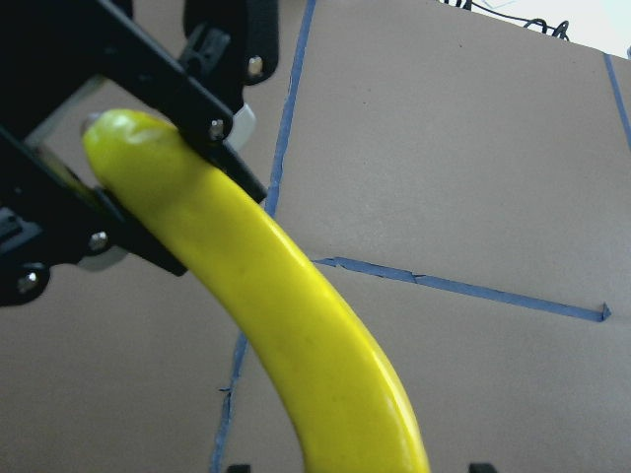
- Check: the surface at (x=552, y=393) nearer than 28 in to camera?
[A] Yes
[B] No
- [A] Yes
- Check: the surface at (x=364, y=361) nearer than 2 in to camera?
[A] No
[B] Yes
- [A] No
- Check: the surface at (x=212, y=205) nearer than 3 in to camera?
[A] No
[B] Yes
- [A] No
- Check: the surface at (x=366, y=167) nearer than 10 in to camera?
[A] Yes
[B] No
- [B] No
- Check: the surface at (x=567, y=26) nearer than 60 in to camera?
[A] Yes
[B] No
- [A] Yes
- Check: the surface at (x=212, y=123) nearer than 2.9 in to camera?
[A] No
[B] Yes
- [A] No
